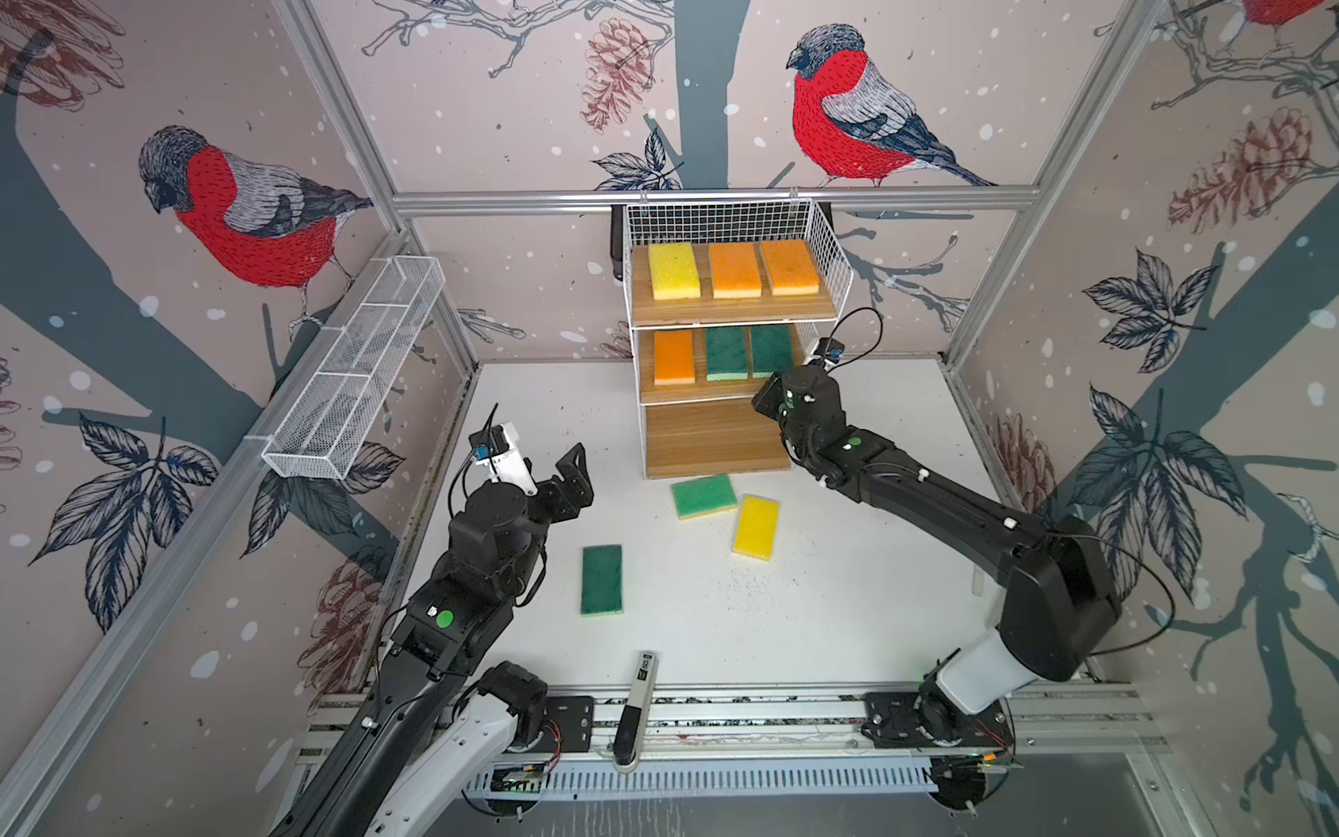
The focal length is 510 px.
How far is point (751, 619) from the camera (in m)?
0.849
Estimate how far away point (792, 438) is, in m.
0.668
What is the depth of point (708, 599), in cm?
87.1
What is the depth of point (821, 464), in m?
0.623
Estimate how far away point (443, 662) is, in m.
0.450
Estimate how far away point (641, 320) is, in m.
0.715
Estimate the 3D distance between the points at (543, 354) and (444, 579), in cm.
82.1
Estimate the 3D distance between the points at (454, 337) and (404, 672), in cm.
88.1
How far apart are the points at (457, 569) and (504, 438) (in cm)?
14.9
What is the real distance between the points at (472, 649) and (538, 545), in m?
0.123
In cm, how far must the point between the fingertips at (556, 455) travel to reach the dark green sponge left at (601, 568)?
29.3
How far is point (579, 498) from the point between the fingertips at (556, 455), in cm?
9.5
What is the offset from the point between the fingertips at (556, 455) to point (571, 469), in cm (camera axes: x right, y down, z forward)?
4.1, 0.8, -8.7
